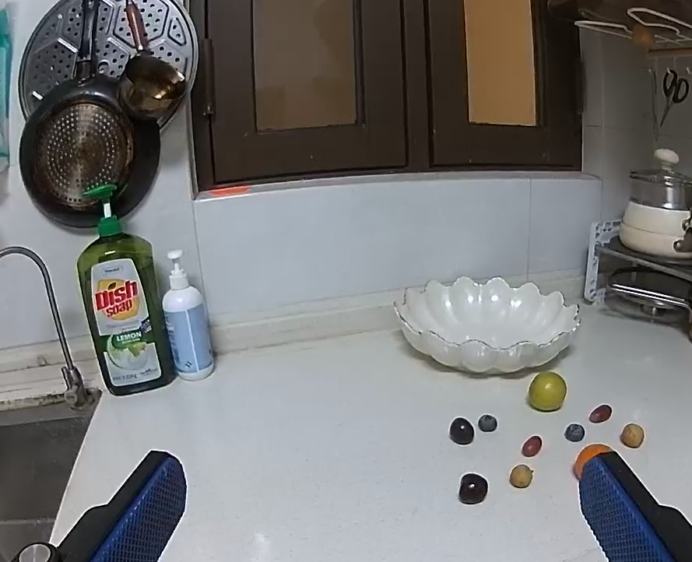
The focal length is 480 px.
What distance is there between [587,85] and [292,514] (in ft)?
3.152

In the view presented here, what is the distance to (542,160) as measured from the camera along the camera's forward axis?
0.906 metres

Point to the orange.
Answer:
(591, 452)

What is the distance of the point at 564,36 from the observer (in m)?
0.842

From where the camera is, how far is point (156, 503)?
0.093 meters

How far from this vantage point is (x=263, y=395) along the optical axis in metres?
0.629

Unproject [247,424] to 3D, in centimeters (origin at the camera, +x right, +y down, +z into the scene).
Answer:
(-12.3, 17.4, 56.0)

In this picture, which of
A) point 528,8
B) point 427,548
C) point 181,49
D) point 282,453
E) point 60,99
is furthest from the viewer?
point 528,8

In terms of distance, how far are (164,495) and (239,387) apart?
1.889 feet

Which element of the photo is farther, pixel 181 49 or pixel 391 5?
pixel 391 5

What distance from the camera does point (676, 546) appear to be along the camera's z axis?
0.205ft

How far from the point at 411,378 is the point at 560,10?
26.52 inches

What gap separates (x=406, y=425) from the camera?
21.21 inches

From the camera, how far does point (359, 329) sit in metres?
0.816

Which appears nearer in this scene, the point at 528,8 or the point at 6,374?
the point at 6,374

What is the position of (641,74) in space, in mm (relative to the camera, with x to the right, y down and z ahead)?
(588, -439, 778)

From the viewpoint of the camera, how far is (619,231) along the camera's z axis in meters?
0.802

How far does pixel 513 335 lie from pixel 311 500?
18.10 inches
